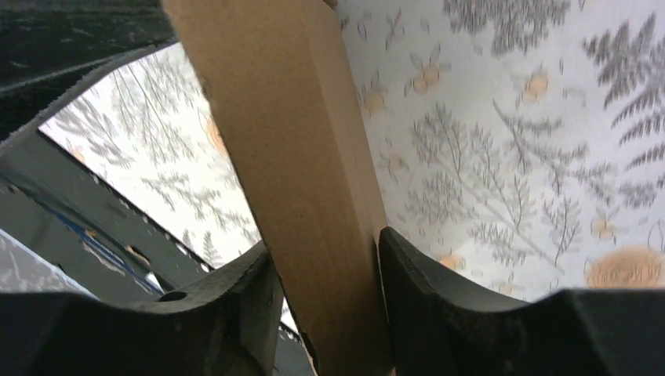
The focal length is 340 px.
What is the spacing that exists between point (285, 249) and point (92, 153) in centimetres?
25.1

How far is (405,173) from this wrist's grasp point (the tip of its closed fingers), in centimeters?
9.8

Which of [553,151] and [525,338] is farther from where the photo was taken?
[553,151]

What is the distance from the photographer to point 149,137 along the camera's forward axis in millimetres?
249

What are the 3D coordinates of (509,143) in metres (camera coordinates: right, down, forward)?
(0.108, -0.030, 0.210)

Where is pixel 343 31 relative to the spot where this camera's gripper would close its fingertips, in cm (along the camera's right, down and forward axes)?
(0.5, -11.2, 4.9)

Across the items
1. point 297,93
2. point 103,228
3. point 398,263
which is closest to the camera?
point 297,93

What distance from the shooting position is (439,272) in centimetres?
9.0

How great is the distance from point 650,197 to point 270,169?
0.815 feet

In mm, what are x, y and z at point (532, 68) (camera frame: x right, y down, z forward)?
(112, -70, 191)

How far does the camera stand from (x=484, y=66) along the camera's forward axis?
194 millimetres

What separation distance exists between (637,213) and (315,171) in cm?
23.9

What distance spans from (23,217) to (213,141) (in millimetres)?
208

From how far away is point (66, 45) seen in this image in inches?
2.55

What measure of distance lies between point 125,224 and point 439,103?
0.885 feet

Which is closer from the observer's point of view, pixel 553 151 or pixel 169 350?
pixel 169 350

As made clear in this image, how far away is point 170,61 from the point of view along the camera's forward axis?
22.3 cm

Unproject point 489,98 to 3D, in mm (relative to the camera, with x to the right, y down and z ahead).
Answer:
(92, -56, 201)

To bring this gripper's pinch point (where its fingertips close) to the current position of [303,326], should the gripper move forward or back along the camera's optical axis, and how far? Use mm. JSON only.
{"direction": "back", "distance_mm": 49}

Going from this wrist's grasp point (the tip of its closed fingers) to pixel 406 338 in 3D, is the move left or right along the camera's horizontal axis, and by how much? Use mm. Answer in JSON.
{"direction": "right", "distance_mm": 21}

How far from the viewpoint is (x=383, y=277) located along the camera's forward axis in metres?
0.127

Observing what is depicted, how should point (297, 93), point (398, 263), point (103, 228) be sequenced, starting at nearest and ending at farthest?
1. point (297, 93)
2. point (398, 263)
3. point (103, 228)

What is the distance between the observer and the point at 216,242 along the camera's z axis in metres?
0.281

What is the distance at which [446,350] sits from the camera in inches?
2.33

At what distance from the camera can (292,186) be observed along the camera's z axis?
8.6 cm

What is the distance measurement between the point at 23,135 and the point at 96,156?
21.2cm

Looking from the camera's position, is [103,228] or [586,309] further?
[103,228]
